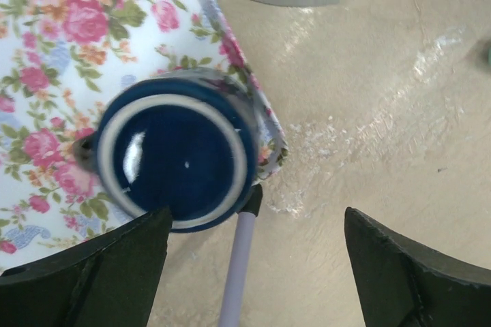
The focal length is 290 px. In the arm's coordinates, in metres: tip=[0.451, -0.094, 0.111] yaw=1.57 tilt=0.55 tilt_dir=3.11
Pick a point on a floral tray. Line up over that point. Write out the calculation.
Floral tray: at (70, 50)
Where the gripper would land: (259, 164)
Error right in the image ≈ -0.130 m
Error up in the image ≈ 0.083 m
Image right, in the arm's axes = (cos(yaw), sin(yaw)) = (cos(1.57), sin(1.57)) = (0.001, 1.000)
Image up, in the arm's axes = (-sin(yaw), cos(yaw)) = (-1.000, 0.001)
Move = error right · image right + error up · image up = -0.130 · (0.001, 1.000) + 0.083 · (-1.000, 0.001) = (-0.083, -0.130) m
Goal = tip + move = (0.451, -0.094) + (-0.083, -0.130) = (0.368, -0.224) m
Distance to move = √((-0.083)² + (-0.130)²) = 0.154 m
Lined up before moving (within 0.02 m)? 0.154 ≥ 0.02, so no
